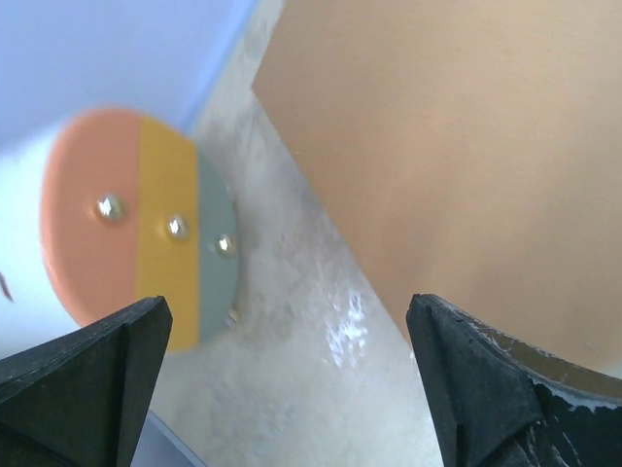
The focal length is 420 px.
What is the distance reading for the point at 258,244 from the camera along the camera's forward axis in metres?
0.51

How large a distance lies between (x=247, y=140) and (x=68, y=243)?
0.992 feet

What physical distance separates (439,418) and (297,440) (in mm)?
354

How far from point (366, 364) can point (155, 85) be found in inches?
17.60

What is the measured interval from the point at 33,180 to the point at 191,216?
0.15 meters

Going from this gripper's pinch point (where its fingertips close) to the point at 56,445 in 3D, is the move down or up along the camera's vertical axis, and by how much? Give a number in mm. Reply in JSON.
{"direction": "down", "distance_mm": 17}

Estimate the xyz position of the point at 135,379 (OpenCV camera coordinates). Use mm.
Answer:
(-51, 43, 121)

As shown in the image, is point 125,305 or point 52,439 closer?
point 52,439

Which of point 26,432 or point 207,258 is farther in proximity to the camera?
point 207,258

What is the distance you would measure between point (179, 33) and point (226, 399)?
47.2cm

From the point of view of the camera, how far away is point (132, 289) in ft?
1.12

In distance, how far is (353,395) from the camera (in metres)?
0.43

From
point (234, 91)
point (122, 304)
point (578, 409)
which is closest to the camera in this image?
point (578, 409)

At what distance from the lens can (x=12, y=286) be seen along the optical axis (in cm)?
31.0

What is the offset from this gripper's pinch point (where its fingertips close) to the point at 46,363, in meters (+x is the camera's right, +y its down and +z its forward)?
(-0.048, 0.000, -0.063)

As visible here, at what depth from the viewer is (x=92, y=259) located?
313mm

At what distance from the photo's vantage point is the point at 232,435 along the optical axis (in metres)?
0.47

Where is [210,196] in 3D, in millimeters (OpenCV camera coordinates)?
(-112, -42, 465)

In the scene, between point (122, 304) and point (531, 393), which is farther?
point (122, 304)

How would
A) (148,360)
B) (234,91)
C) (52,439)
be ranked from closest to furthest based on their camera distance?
(52,439)
(148,360)
(234,91)

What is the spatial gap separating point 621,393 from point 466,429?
0.162 feet

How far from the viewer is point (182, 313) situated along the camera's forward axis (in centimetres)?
38.8

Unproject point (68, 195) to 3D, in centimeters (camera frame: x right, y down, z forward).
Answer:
(-17.9, -2.8, 30.7)

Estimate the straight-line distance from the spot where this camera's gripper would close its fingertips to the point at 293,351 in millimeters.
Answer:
333

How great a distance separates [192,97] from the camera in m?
0.61

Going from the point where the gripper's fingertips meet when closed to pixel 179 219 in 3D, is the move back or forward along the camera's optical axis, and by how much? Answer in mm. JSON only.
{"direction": "forward", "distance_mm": 247}

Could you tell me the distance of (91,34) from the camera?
0.47m
